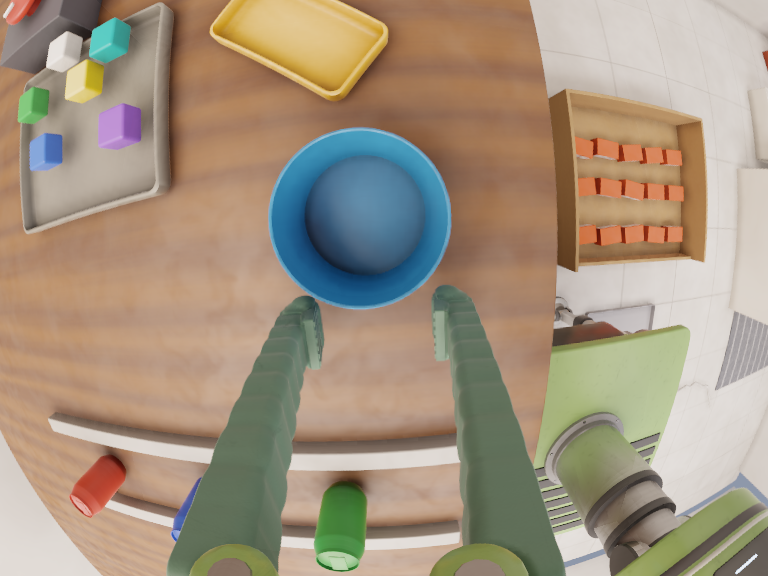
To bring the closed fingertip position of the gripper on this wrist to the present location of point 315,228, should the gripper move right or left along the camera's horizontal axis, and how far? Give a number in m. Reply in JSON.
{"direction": "left", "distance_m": 0.044}

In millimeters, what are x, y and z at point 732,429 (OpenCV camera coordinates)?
(2251, 914, 1266)

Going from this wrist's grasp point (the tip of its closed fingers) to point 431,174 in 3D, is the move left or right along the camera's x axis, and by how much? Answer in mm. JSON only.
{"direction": "right", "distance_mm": 31}

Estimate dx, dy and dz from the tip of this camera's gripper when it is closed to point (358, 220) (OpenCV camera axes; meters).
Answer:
(-0.013, -0.070, 0.008)

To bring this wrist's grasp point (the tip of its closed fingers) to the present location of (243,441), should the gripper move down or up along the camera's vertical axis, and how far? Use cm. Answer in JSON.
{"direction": "down", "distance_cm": 2.4}

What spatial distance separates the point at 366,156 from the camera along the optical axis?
0.754ft

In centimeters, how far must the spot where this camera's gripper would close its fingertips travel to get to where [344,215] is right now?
7.8

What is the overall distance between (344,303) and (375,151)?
102mm

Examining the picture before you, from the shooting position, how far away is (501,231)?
0.824 ft

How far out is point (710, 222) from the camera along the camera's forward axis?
38.23 inches

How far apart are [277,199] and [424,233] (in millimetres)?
104

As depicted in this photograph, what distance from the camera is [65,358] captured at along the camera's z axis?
283 mm

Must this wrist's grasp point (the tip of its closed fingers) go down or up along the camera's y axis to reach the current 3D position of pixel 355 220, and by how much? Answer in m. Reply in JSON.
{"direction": "up", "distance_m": 0.070}

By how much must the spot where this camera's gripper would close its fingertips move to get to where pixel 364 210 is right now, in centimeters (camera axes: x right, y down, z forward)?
(-0.9, -7.7, 0.7)

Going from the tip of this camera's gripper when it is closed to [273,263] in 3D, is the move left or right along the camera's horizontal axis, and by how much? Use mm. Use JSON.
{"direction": "left", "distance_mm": 81}

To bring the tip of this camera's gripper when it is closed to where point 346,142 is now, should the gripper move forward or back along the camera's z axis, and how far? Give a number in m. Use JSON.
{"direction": "back", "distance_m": 0.042}

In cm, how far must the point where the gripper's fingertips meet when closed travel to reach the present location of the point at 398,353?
5.5

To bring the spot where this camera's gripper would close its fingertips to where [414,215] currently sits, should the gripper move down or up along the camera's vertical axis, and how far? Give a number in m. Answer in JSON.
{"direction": "up", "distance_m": 0.074}

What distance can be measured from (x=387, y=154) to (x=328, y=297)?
101 mm

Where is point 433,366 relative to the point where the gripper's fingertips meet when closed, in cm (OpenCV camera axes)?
(4.6, 4.2, 4.6)
